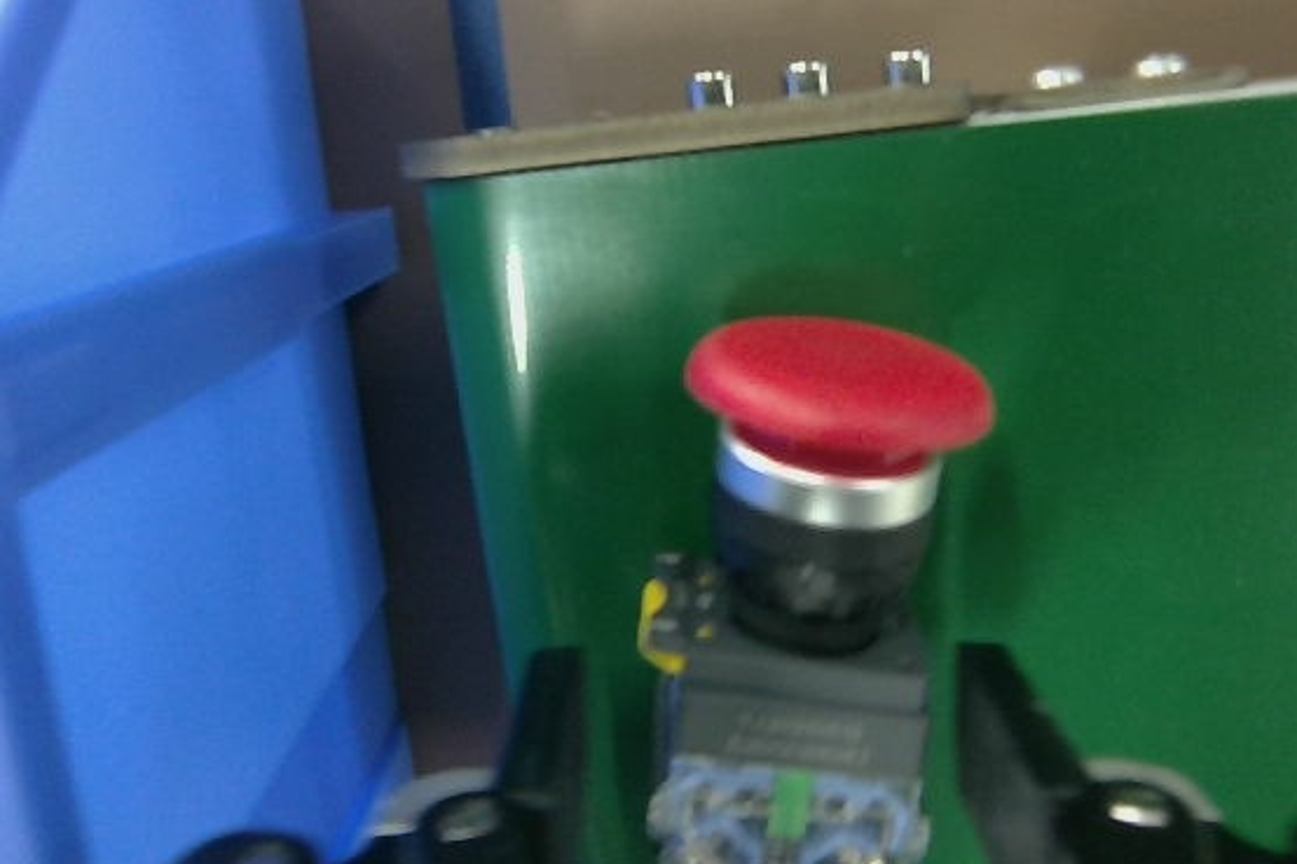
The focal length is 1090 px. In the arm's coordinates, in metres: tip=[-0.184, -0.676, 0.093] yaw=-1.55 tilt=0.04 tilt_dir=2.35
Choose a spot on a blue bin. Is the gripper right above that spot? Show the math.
Blue bin: at (155, 654)
Going straight down, the gripper lands at: (764, 707)
Error right in the picture ≈ -0.076 m
Error up in the picture ≈ 0.022 m
Picture right, in the arm's axes = (cos(yaw), sin(yaw)) = (cos(-1.55), sin(-1.55)) = (0.021, -1.000)
Picture up, in the arm's axes = (-sin(yaw), cos(yaw)) = (1.000, 0.021)
Move = error right × picture right + error up × picture up = -0.076 × (0.021, -1.000) + 0.022 × (1.000, 0.021) = (0.020, 0.076) m
Goal = tip + move = (-0.184, -0.676) + (0.020, 0.076) = (-0.164, -0.600) m
Length of the move = √(0.020² + 0.076²) = 0.079 m
Lined up (within 0.02 m)? 0.079 ≥ 0.02, so no
